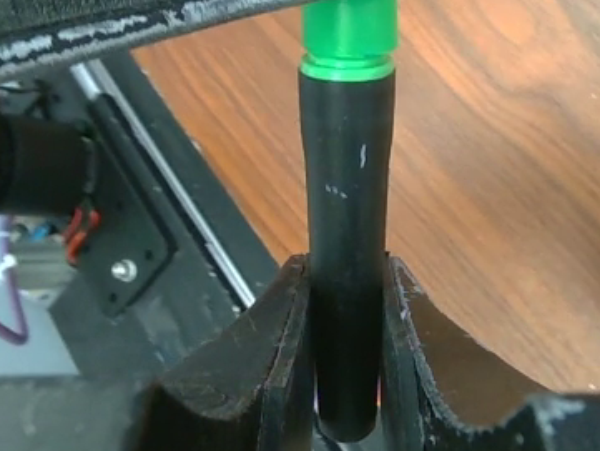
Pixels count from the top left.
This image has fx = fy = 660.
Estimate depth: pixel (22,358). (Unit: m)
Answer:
0.478
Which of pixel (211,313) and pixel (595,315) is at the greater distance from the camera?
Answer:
pixel (211,313)
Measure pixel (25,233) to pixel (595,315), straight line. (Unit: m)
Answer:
0.372
